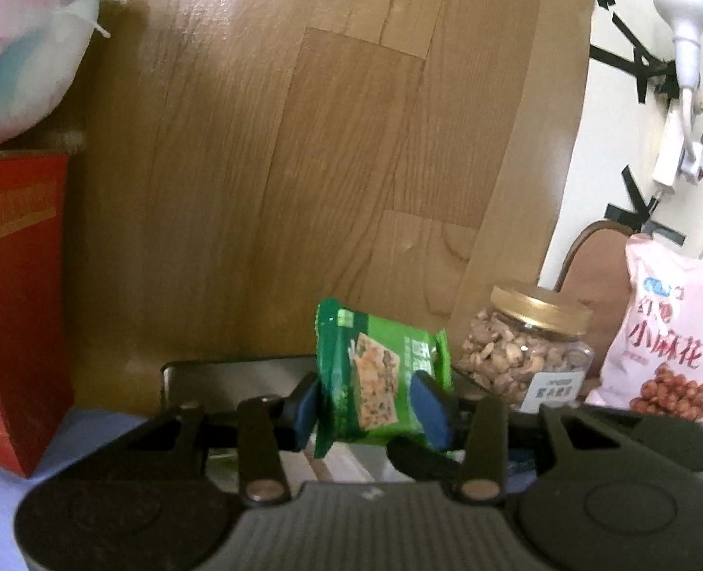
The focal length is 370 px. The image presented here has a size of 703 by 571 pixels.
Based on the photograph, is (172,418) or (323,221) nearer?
(172,418)

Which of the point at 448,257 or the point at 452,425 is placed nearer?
the point at 452,425

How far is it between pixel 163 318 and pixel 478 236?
10.50 inches

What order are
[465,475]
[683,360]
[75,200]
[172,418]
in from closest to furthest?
[465,475], [172,418], [75,200], [683,360]

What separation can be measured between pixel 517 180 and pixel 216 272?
256 millimetres

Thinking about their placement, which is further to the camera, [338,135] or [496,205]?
[496,205]

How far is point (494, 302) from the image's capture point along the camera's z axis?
0.28 m

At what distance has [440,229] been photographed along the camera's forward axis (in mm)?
285

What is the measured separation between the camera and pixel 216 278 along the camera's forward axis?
26.2cm

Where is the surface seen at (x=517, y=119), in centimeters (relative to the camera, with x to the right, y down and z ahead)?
(13.6, -13.9, 25.8)

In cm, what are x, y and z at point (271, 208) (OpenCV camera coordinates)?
(-5.7, -5.5, 25.2)

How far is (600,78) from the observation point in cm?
26.6

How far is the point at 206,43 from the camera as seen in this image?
7.74 inches

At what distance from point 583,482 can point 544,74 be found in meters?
0.32

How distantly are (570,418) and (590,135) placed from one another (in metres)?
0.33

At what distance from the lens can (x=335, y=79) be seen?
223 mm

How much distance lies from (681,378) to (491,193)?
29.5cm

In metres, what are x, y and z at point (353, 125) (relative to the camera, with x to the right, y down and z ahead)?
(0.000, -0.112, 0.239)

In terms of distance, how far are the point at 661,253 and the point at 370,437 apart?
37.0 cm

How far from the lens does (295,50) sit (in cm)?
21.0

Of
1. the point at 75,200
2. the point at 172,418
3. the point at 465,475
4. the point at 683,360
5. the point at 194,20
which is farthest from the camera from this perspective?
the point at 683,360

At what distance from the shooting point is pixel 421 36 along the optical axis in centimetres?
21.7

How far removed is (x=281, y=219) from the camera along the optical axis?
25.7 centimetres
